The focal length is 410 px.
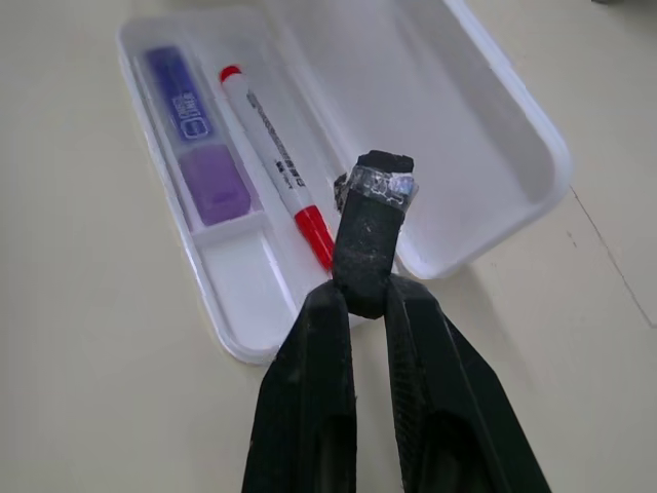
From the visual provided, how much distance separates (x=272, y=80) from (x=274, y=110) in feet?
0.08

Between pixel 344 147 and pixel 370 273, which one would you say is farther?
pixel 344 147

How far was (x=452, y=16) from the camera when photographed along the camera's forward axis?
15.2 cm

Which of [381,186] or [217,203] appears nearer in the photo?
[381,186]

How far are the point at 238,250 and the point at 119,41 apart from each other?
0.528 ft

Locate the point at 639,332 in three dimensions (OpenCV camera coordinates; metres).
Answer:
(0.213, 0.058, 0.265)

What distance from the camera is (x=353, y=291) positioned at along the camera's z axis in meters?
0.10

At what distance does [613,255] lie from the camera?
28.6 centimetres

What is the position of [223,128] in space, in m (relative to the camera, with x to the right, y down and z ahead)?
(-0.055, -0.065, 0.223)

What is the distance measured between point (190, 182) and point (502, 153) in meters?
0.15

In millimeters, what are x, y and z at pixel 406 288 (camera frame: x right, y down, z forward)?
(19, 10, 90)

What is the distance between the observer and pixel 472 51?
0.491 feet

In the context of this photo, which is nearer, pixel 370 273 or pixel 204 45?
pixel 370 273

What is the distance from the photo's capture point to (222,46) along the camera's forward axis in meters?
0.26

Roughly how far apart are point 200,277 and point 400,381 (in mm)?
148

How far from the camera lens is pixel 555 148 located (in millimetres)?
136

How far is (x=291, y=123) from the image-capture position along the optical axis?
0.815ft

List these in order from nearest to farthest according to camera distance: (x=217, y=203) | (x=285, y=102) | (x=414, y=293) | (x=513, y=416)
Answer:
(x=513, y=416) < (x=414, y=293) < (x=217, y=203) < (x=285, y=102)

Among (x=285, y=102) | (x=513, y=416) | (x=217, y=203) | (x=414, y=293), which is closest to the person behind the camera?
(x=513, y=416)

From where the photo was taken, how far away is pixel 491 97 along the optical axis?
149 mm

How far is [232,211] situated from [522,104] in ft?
0.45

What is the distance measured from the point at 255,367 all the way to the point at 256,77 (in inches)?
7.05

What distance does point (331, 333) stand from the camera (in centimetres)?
7.5
